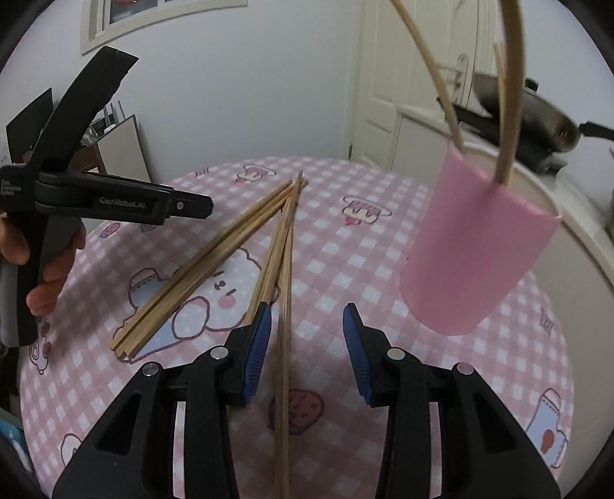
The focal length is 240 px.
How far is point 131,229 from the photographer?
21.2cm

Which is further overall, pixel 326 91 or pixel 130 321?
pixel 326 91

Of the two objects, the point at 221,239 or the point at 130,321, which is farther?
the point at 221,239

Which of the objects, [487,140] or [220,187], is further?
[487,140]

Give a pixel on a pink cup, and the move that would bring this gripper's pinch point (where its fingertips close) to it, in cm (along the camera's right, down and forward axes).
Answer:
(476, 246), offset (8.2, -3.9, -3.5)

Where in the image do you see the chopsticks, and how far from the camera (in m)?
(230, 246), 0.193 m

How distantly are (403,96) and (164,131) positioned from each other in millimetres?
1359

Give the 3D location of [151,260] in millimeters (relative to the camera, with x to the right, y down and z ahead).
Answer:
(-138, 9, 181)

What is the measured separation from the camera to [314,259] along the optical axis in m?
0.187

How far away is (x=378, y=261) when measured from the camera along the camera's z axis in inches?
7.35

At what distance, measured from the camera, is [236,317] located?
0.149 m

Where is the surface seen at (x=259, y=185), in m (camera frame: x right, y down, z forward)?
(-0.053, -0.076, 0.269)

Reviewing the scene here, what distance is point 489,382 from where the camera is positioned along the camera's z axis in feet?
0.349

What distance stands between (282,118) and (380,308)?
4.903 ft

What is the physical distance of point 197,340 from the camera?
13.4 cm

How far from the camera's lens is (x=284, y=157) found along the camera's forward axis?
331 mm

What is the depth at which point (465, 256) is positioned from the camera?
0.102 meters

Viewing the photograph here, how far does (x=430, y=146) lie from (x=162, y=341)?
52.0 cm

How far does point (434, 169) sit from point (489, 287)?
396 millimetres
